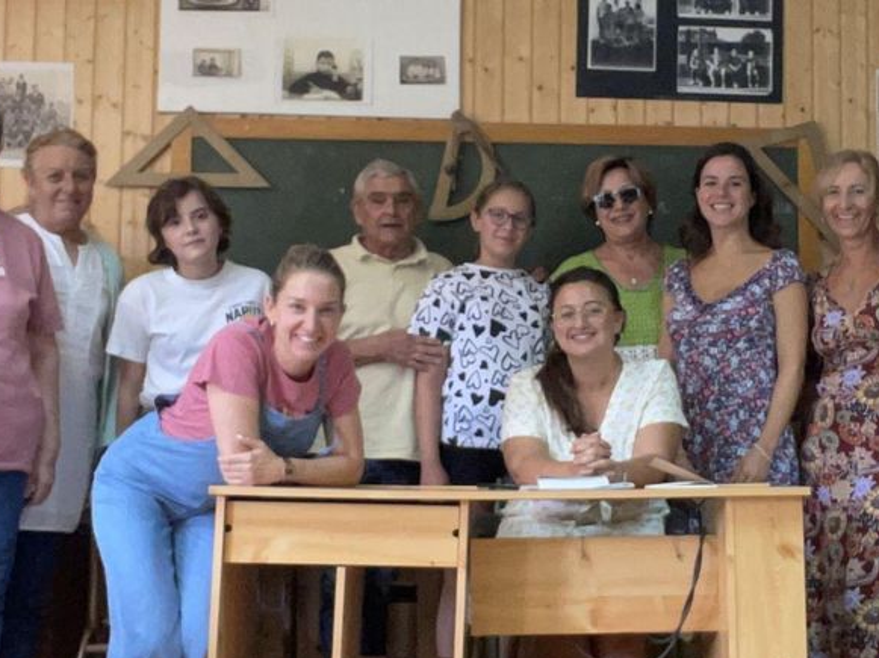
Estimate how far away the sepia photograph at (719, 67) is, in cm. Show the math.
Opposite edges: (675, 62), (775, 62)
True size across the view ≈ 34.8 cm
Size in pixels = 775 - 675 = 100 px
Focal length ≈ 1210 px
Distance from the camera = focal length × true size / size in pixels = 1210 × 34.8 / 100 = 421.1 cm
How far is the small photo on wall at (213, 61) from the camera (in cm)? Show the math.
Opposite edges: (191, 63), (241, 63)
True size across the view ≈ 16.9 cm
Size in pixels = 241 - 191 = 50 px
Distance from the camera = focal length × true size / size in pixels = 1210 × 16.9 / 50 = 409.0 cm
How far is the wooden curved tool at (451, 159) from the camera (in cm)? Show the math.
Opposite edges: (461, 111), (435, 222)
True size across the view ≈ 38.3 cm
Size in pixels = √((461 - 435)² + (222 - 111)²) = 114 px
Distance from the camera = focal length × true size / size in pixels = 1210 × 38.3 / 114 = 406.5 cm
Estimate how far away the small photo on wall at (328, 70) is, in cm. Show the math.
Opposite edges: (282, 68), (365, 68)
True size across the view ≈ 28.5 cm
Size in pixels = 365 - 282 = 83 px
Distance from the camera = focal length × true size / size in pixels = 1210 × 28.5 / 83 = 415.5 cm
